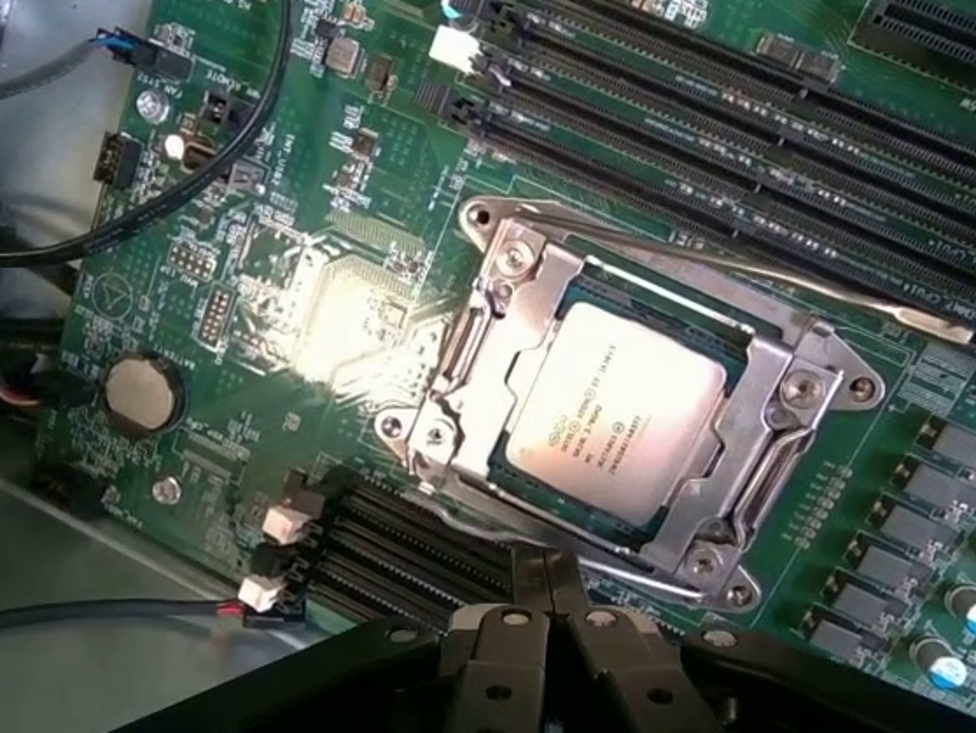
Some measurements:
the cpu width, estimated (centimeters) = 4
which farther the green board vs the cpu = green board
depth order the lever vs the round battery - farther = round battery
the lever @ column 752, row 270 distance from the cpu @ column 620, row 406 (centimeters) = 4
